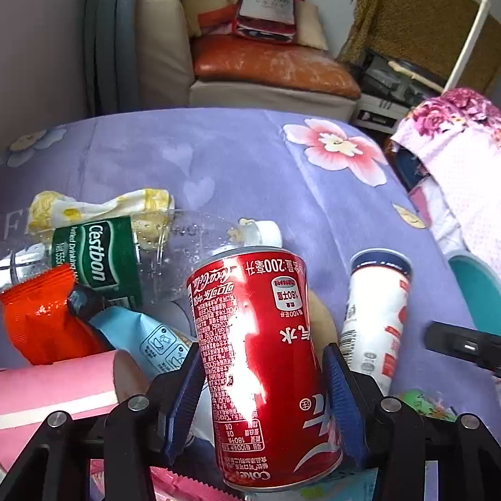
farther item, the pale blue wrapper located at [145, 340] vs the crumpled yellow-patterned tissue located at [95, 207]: crumpled yellow-patterned tissue
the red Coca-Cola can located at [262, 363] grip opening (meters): 0.045
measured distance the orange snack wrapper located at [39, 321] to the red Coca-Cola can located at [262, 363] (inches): 4.3
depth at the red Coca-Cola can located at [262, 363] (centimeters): 10.1
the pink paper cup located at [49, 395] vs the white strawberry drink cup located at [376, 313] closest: pink paper cup
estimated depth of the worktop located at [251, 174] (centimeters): 30.0
